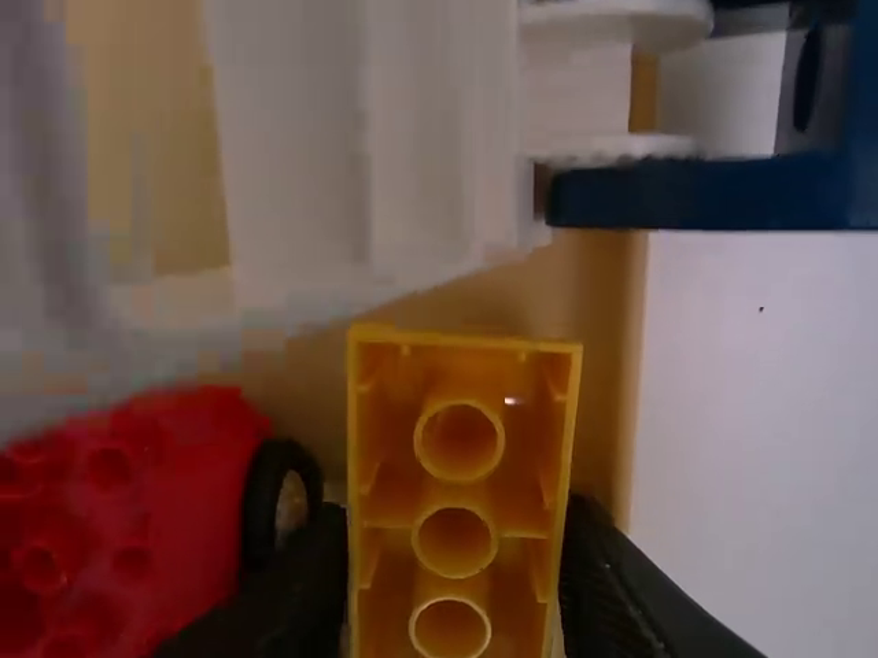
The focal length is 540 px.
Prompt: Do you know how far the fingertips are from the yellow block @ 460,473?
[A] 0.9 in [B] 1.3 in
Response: [A] 0.9 in

